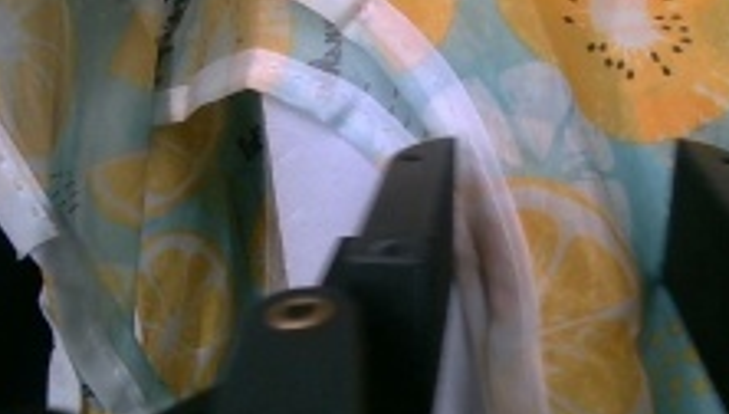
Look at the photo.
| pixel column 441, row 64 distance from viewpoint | 9.3 cm |
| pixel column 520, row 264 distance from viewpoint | 8.6 cm |
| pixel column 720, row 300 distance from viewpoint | 7.4 cm |
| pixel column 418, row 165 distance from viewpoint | 8.5 cm |
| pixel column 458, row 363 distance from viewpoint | 9.0 cm |
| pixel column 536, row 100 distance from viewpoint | 9.4 cm |
